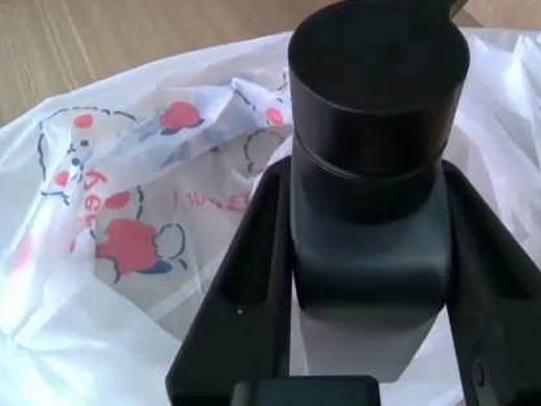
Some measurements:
Depth to pixel (519, 28), please. Report lengths in centimetres. Round it. Just the number.
33
Depth to pixel (156, 131), please. Report lengths in centimetres. Round it. Just the number.
27
Depth to pixel (110, 20), please. Report lengths in centimetres. Round it. Just the number.
41
Depth to pixel (151, 204), please. Report lengths in centimetres. Round it. Just the number.
30
Depth to pixel (75, 121), please. Report lengths in centimetres. Round it. Just the number.
25
Depth to pixel (129, 197), please. Report lengths in centimetres. Round it. Just the number.
29
How far does the camera sit from pixel (224, 32)? Report lengths in centimetres. Round it. Just the number.
39
